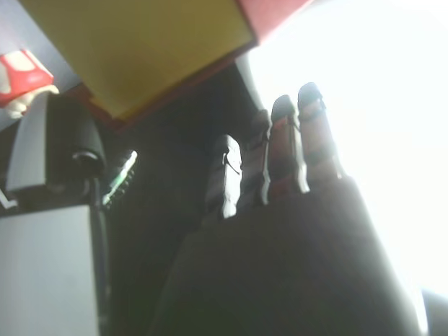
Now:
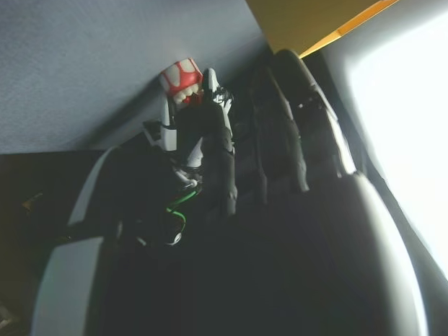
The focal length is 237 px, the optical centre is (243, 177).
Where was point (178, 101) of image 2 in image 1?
[14, 114]
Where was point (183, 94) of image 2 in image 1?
[20, 103]
